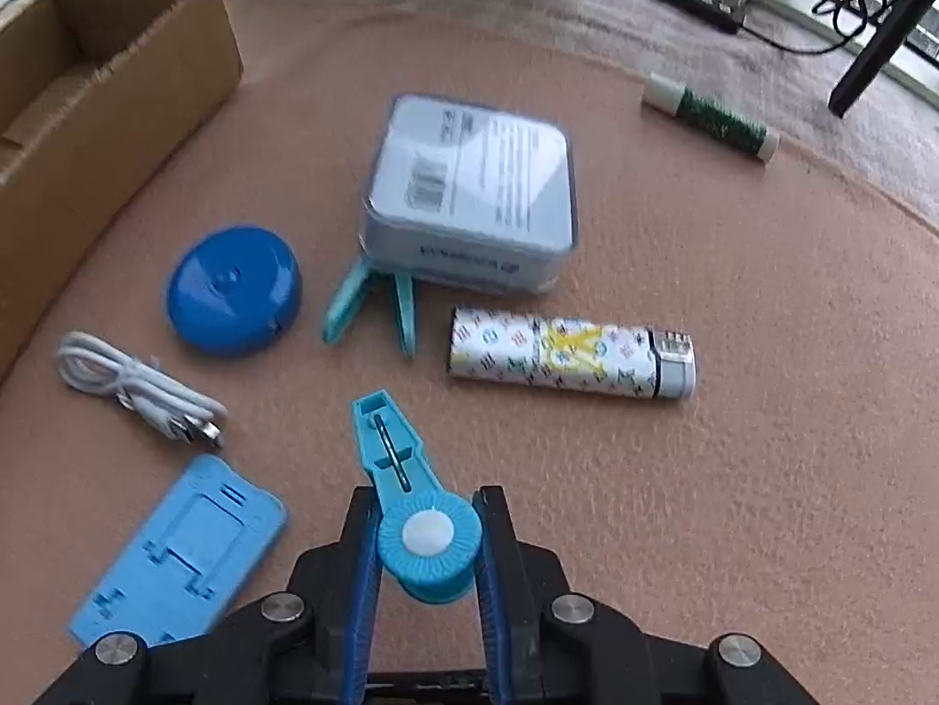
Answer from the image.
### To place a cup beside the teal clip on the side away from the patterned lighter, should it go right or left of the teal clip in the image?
left

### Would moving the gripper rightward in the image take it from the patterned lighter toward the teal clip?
no

